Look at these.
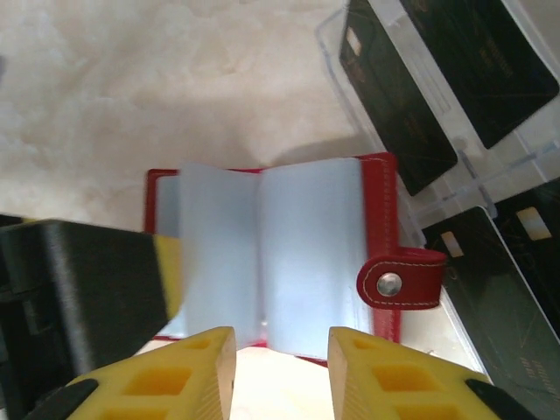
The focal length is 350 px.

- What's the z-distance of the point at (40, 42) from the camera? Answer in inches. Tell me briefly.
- Roughly 11.4 inches from the viewpoint.
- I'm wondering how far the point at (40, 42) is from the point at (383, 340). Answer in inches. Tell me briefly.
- Roughly 14.1 inches.
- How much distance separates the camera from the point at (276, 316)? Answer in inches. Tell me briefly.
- Looks like 6.3 inches.
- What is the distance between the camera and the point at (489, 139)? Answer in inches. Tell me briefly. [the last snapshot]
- The depth is 5.2 inches.
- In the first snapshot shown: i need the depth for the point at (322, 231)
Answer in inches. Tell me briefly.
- Estimated at 5.9 inches.
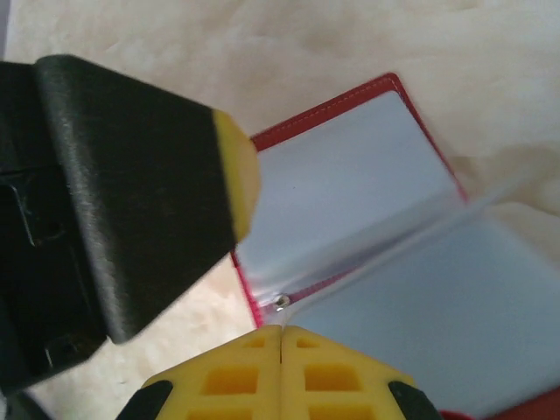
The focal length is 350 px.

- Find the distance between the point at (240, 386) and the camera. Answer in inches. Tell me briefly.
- It's about 2.8 inches away.
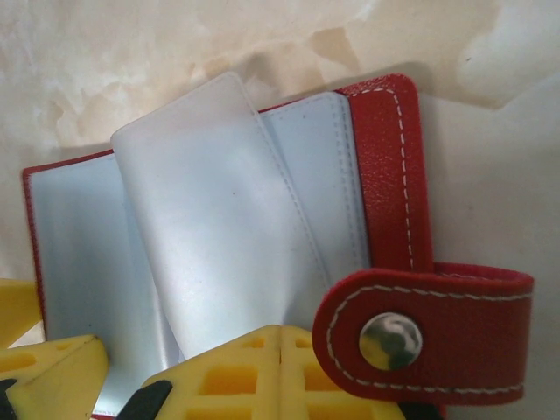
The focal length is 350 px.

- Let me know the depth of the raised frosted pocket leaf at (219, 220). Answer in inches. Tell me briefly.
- Estimated at 3.7 inches.
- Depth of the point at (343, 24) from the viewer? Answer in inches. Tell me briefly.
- Roughly 3.2 inches from the viewpoint.
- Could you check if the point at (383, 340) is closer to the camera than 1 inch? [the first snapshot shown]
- No
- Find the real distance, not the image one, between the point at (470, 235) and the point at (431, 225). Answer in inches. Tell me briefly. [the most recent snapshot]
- Roughly 0.3 inches.
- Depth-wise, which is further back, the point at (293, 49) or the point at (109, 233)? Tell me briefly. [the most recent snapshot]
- Farther: the point at (109, 233)
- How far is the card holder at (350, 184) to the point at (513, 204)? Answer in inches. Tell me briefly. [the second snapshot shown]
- Looks like 2.6 inches.
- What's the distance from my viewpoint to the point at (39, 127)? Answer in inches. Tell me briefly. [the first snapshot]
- 11.3 inches, roughly.
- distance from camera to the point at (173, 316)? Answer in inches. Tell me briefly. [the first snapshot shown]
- Its depth is about 5.4 inches.
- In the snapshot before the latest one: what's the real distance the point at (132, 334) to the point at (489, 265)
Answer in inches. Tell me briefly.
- Estimated: 5.1 inches.
